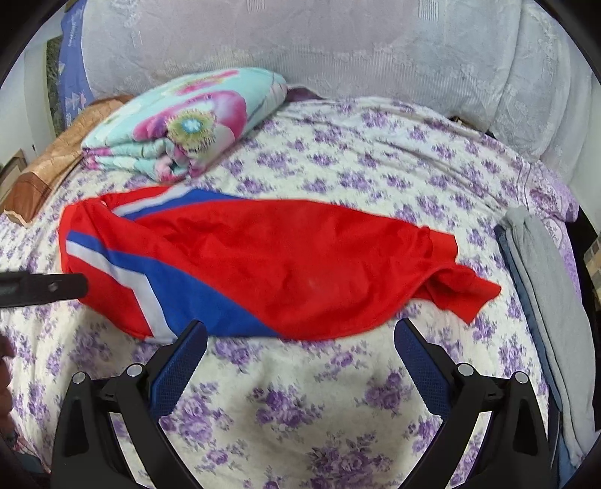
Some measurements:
Report the depth value at the floral bed sheet @ 301,406. I need it in cm. Answer in JSON. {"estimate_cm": 18.5}
So how far away from us is the folded floral quilt @ 188,123 in this picture, in cm? Answer in JSON. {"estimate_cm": 30.1}
the depth at the surface at 357,432, in cm? Answer in JSON. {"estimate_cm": 17.0}
At what distance from the camera does the surface at 229,275 appear, in cm? Answer in JSON. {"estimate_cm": 22.9}
What's the camera's distance to the surface at 493,212, in cm? Answer in JSON. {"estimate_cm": 40.6}
Can you tell how far the surface at 396,430 is from the camera, in cm? Answer in JSON. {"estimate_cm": 16.9}
In terms of depth, which comes first from the camera: the surface at 485,140 or the surface at 357,359? Answer in JSON. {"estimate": "surface at 357,359"}
